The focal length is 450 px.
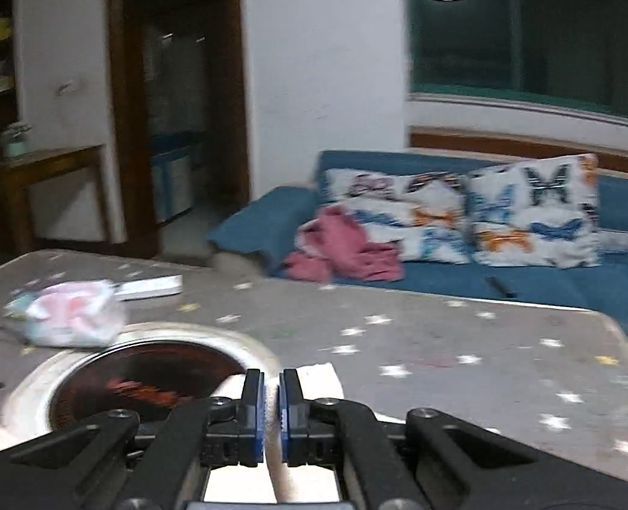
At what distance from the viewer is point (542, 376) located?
1.553 feet

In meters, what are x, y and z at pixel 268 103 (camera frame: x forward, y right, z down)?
(2.105, -0.212, -0.745)

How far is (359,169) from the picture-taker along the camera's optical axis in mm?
1962

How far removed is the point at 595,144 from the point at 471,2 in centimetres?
110.2

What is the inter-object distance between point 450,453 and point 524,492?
0.064ft

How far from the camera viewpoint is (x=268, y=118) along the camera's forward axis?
83.75 inches

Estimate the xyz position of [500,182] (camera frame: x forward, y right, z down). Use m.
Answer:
(1.760, 0.793, -0.307)

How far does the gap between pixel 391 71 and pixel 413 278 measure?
3.330 ft

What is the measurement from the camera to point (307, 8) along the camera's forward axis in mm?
1903

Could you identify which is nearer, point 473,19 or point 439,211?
point 439,211

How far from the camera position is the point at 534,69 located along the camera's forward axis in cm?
232.9

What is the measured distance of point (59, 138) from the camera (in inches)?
94.16

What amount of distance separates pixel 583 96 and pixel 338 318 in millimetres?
2589

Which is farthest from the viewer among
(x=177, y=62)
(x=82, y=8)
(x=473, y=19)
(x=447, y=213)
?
(x=177, y=62)

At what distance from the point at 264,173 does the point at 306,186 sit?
23.2 centimetres

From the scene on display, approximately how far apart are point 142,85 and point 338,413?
9.036ft

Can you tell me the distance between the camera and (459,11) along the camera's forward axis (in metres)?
2.317

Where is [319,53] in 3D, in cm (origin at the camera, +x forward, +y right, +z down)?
(197.1, 4.2, -95.6)

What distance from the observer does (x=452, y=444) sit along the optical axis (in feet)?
0.256

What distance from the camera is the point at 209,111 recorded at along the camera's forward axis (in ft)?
12.594

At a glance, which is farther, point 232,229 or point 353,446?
point 232,229

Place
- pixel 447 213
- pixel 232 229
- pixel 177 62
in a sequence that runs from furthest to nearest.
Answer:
pixel 177 62 → pixel 447 213 → pixel 232 229

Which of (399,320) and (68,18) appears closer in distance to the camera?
(399,320)
